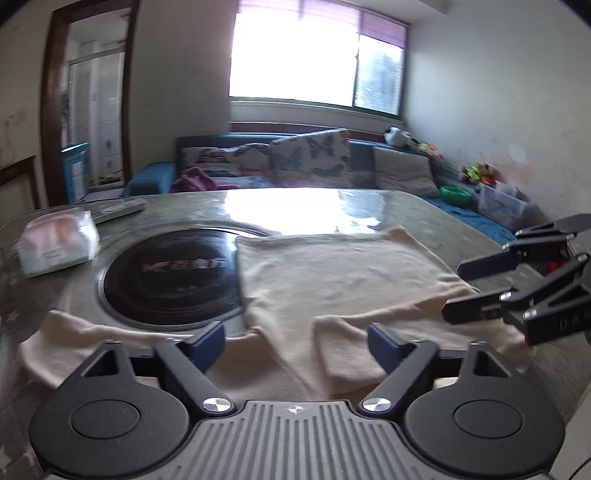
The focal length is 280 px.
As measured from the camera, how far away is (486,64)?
152.8 cm

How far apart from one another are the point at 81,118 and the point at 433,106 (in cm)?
459.3

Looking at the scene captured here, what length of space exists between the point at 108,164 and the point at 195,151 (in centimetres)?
282.6

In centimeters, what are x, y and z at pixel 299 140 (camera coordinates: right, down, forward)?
(1.2, -85.2, 181.8)

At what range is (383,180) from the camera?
2085 millimetres

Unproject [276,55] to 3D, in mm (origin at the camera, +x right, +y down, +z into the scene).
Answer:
(-207, -2068, 2210)

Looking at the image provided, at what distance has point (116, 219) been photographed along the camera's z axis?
439 mm

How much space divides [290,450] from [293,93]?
299.1cm

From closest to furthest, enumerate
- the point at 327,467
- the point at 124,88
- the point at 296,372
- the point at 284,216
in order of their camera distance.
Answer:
the point at 327,467 → the point at 296,372 → the point at 284,216 → the point at 124,88

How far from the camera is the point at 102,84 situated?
2668 mm

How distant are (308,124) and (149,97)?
1425mm

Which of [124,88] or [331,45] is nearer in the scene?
[124,88]

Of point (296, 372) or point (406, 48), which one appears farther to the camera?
point (406, 48)

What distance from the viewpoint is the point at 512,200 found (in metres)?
1.49

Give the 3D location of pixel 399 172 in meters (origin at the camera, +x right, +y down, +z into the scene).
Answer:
(0.847, -0.728, 2.098)

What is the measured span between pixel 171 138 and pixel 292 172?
93.2cm

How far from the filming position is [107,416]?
0.05 metres

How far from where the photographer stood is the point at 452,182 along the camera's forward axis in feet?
6.92

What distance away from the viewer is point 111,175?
10.838 ft

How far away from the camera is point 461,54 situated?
1.73m

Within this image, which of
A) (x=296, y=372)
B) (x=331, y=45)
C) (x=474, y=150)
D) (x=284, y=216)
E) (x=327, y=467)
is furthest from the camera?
(x=331, y=45)

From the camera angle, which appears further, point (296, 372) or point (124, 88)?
point (124, 88)

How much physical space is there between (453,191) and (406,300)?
6.890 ft
